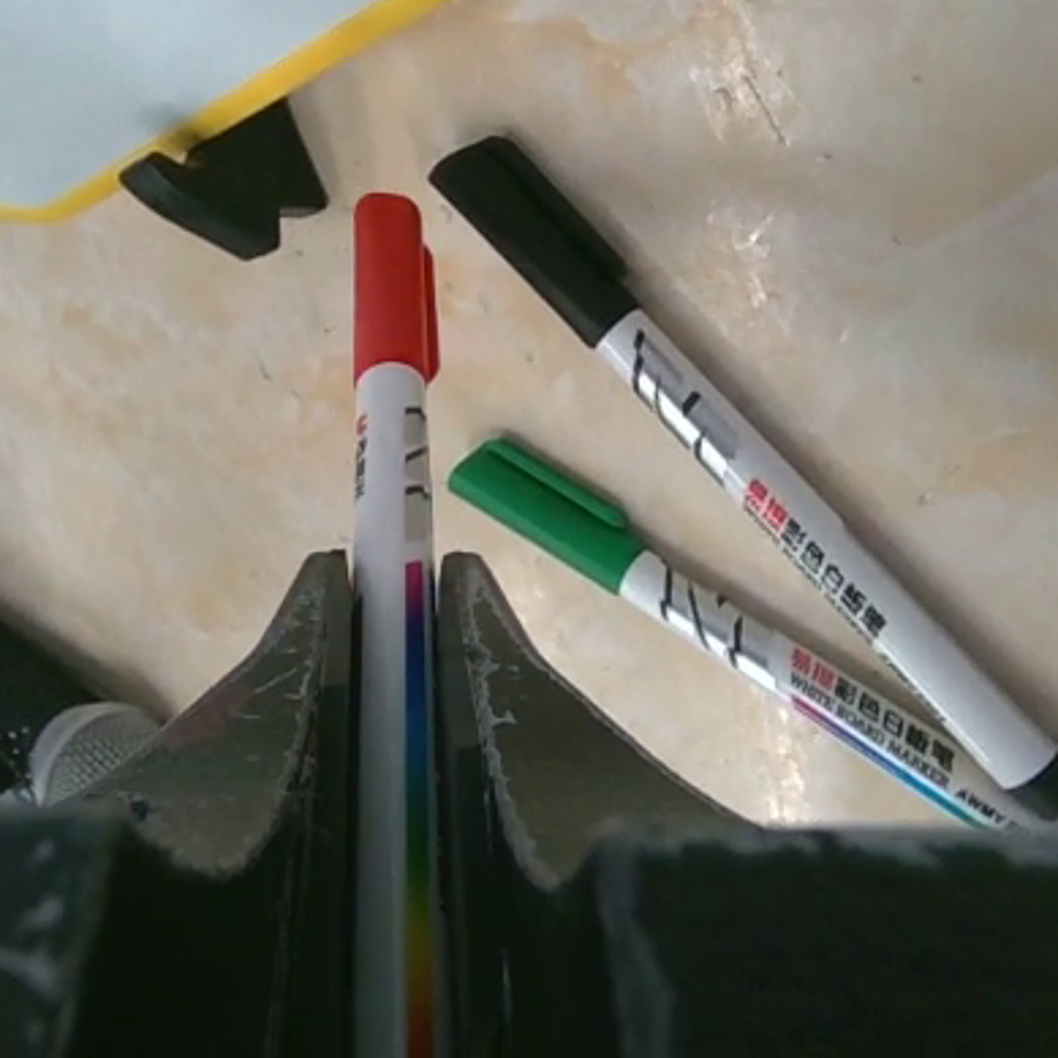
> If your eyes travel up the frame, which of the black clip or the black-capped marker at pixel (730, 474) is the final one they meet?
The black clip.
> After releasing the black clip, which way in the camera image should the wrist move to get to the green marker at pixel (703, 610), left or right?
Right.
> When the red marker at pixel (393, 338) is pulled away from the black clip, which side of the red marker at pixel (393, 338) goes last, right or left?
Left.
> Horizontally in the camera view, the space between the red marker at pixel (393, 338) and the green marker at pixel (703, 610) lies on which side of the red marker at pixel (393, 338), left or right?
Right.
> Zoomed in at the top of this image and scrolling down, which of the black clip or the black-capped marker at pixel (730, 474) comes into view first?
The black clip.
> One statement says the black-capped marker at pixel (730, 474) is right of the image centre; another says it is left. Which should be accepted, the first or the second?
The first.
